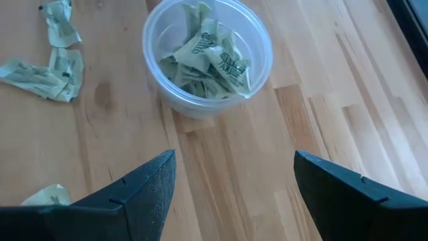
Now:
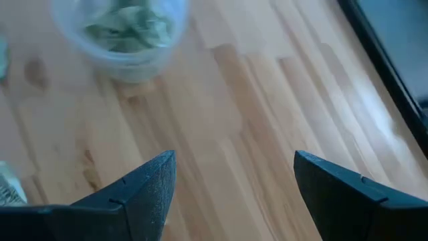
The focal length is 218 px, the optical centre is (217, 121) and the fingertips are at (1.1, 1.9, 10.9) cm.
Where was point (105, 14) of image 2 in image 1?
[187, 52]
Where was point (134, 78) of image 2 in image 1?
[195, 115]
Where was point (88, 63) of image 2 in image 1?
[153, 88]
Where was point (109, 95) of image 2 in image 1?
[168, 126]
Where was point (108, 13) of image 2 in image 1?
[189, 52]
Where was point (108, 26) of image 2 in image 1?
[188, 64]
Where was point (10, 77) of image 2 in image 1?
[82, 97]
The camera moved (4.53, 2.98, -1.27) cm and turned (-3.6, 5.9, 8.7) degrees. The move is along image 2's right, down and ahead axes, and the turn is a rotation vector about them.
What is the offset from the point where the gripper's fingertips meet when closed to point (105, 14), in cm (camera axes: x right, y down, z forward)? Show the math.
In image 1: (187, 52)
Lens distortion: small
Without the rotation = (187, 52) rotated by (3.6, -5.9, -8.7) degrees = (151, 42)
Parallax in x = 151 − 105 = 46 px
Pixels from centre = 151 − 217 = -66 px
Depth = (focal length × move right − pixels from centre × move ahead) ÷ parallax = (218 × 4.53 − (-66) × (-1.27)) ÷ 46 = (987.54 − 83.82) ÷ 46 = 903.72 ÷ 46 = 19.6 cm
Right of the camera ≈ -10.2 cm
Down from the camera ≈ -9.8 cm
From the fingertips = (right, down, depth) − fingertips = (-10.2, -9.8, 19.6) − (1.1, 1.9, 10.9) = (-11.3, -11.7, 8.7) cm
Between the fingers? no
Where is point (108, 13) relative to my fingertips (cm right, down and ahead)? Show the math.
In image 1: (189, 52)
Lens distortion: small
Without the rotation = (189, 52) rotated by (3.6, -5.9, -8.7) degrees = (153, 42)
Parallax in x = 153 − 108 = 45 px
Pixels from centre = 153 − 217 = -64 px
Depth = (focal length × move right − pixels from centre × move ahead) ÷ parallax = (218 × 4.53 − (-64) × (-1.27)) ÷ 45 = (987.54 − 81.28) ÷ 45 = 906.26 ÷ 45 = 20.1 cm
Right of the camera ≈ -10.2 cm
Down from the camera ≈ -10.1 cm
From the fingertips = (right, down, depth) − fingertips = (-10.2, -10.1, 20.1) − (1.1, 1.9, 10.9) = (-11.3, -12.0, 9.2) cm
Between the fingers? no
